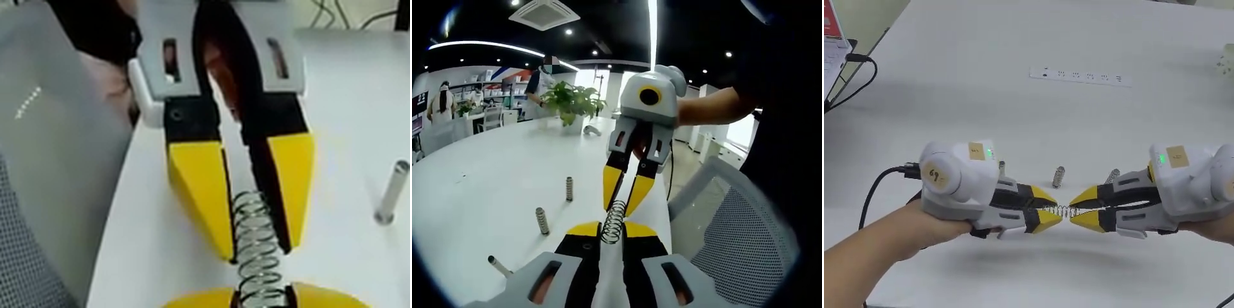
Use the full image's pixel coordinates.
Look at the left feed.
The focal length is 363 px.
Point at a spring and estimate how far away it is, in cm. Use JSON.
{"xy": [262, 259], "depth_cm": 13.1}
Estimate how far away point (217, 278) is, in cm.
23.5
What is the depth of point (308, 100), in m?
0.42
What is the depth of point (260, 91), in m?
0.17
